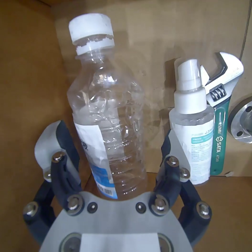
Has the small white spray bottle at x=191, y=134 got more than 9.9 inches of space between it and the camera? No.
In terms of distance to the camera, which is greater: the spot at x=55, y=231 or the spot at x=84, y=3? spot at x=84, y=3
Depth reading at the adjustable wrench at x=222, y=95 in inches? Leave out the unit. 4
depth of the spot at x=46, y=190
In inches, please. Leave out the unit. 3
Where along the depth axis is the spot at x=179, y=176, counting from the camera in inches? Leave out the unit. 3
